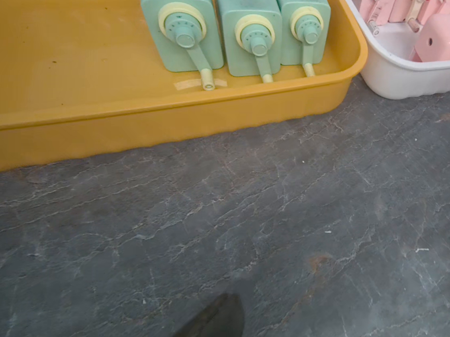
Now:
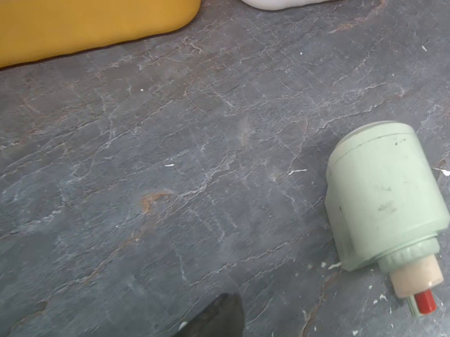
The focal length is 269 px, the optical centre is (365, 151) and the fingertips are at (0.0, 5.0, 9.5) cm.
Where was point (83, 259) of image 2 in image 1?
[274, 308]
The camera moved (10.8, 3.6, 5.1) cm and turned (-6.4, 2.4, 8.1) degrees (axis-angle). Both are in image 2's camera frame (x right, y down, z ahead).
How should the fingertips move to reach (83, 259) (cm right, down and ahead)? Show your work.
In image 1: (274, 308)
Lens distortion: small
With the camera's turn undone = (274, 308) rotated by (6.4, -2.4, -8.1) degrees = (287, 283)
Shift in x = 287 - 83 = 204 px
Pixels from centre = 287 - 365 = -78 px
Depth = (focal length * move right - pixels from centre * move ahead) / shift = (269 * 10.8 - (-78) * 5.1) / 204 = (2905.2 - (-397.8)) / 204 = 3303 / 204 = 16.2 cm
Right of the camera ≈ -17.0 cm
Down from the camera ≈ 6.1 cm
Offset = (right, down, depth) - fingertips = (-17.0, 6.1, 16.2) - (0.0, 5.0, 9.5) = (-17.0, 1.1, 6.7) cm
Between the fingers? no
